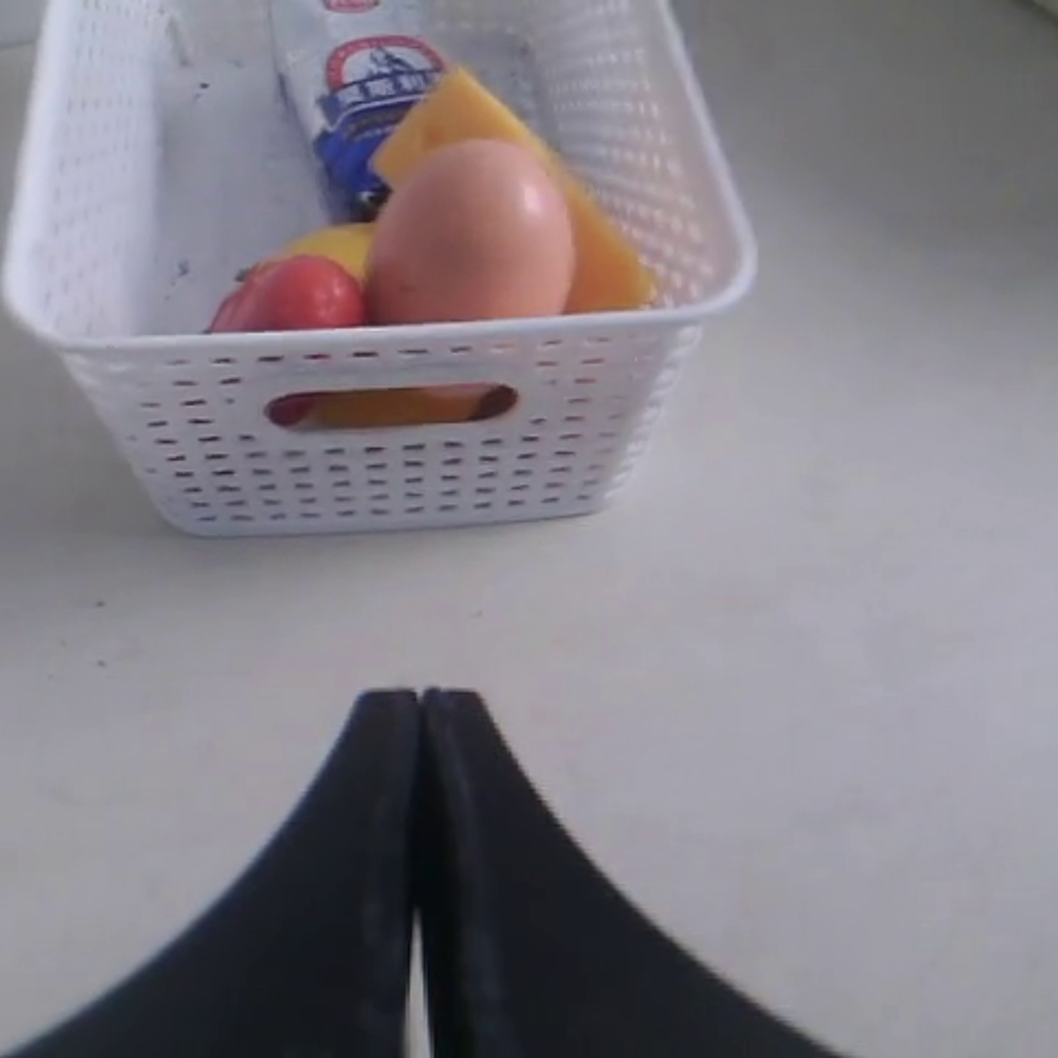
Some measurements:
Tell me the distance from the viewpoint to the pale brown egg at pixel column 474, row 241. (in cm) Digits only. 21.2
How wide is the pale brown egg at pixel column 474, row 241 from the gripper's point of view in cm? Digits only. 3.9
